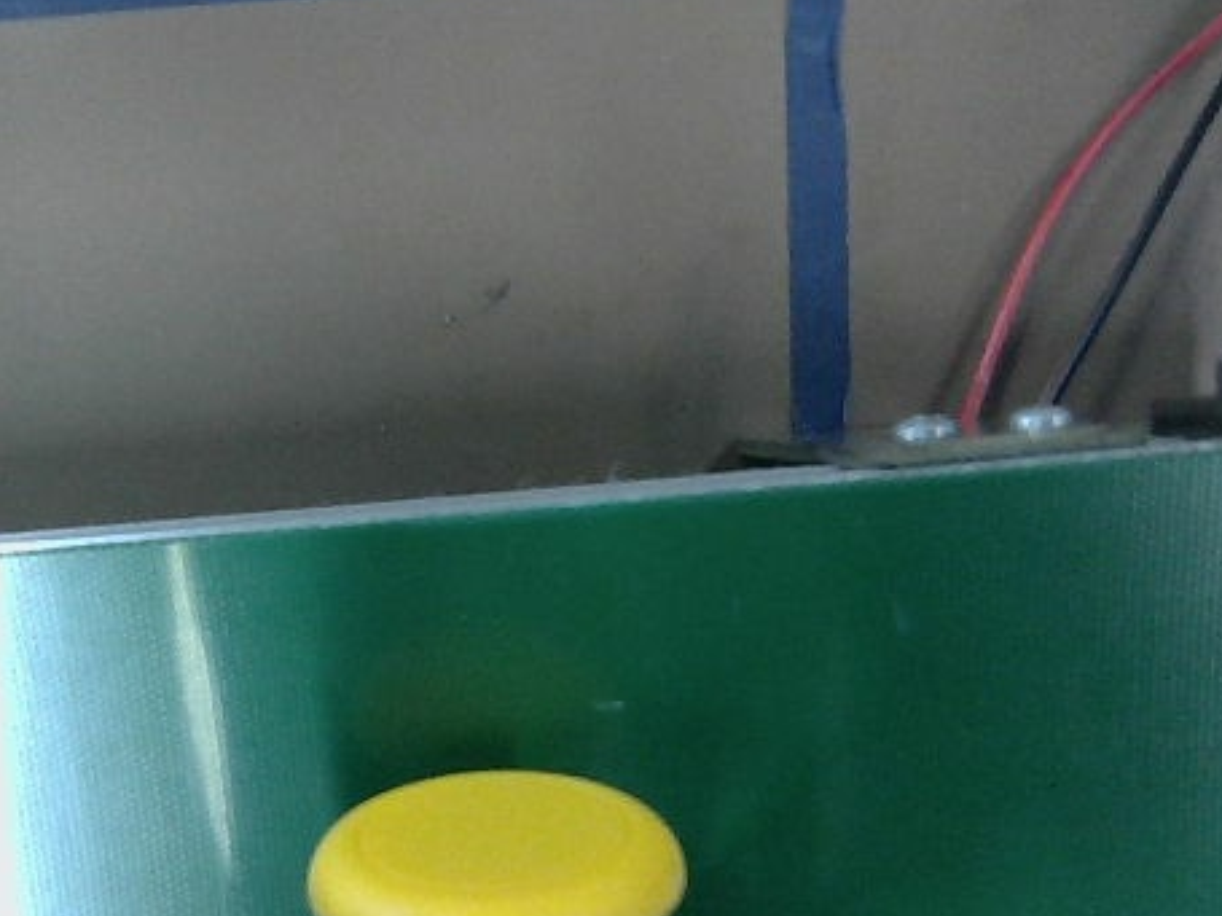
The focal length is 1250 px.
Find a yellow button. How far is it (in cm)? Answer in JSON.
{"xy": [498, 882], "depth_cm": 13.5}
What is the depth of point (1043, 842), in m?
0.16
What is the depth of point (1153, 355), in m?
0.22
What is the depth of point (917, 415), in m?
0.22
